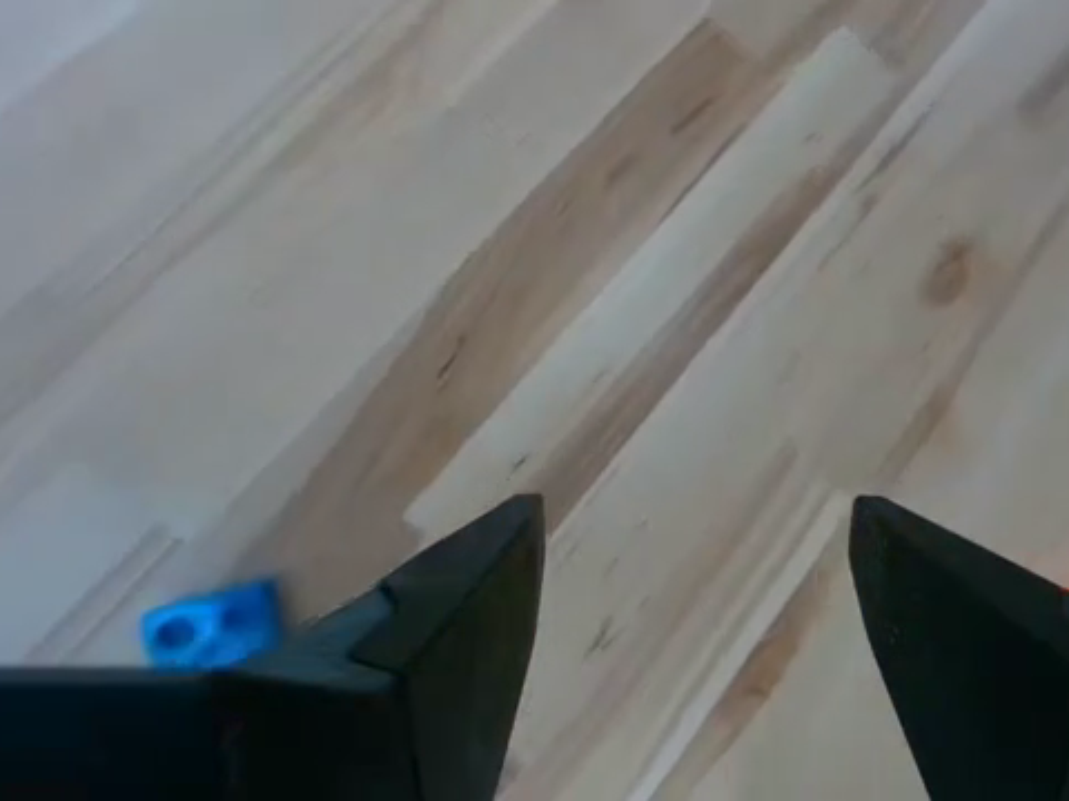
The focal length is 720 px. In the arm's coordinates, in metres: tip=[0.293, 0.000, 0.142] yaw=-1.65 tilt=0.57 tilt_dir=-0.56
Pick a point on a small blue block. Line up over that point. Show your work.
Small blue block: pixel (210, 630)
Going straight down, the gripper lands at: (553, 524)
Gap right in the picture ≈ -0.101 m
Gap up in the picture ≈ -0.029 m
Picture right, in the arm's axes = (cos(yaw), sin(yaw)) = (cos(-1.65), sin(-1.65)) = (-0.079, -0.997)
Picture up, in the arm's axes = (-sin(yaw), cos(yaw)) = (0.997, -0.079)
Move = gap right · picture right + gap up · picture up = -0.101 · (-0.079, -0.997) + (-0.029) · (0.997, -0.079) = (-0.021, 0.103) m
Target = tip + move = (0.293, 0.000) + (-0.021, 0.103) = (0.272, 0.103) m
Distance to move = √((-0.021)² + 0.103²) = 0.105 m
Lined up to begin with (within 0.02 m)? 0.105 ≥ 0.02, so no
